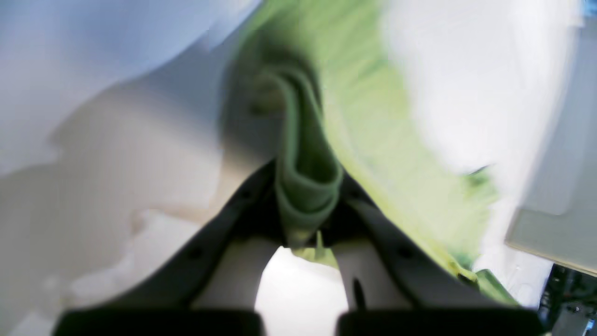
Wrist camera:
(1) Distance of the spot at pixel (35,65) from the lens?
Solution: 12.3cm, roughly.
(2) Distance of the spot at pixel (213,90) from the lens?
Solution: 16.7cm, roughly.
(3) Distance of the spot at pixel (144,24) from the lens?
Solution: 14.1cm, roughly.
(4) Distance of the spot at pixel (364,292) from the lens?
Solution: 7.5cm, roughly.
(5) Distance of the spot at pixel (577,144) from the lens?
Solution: 55.8cm, roughly.
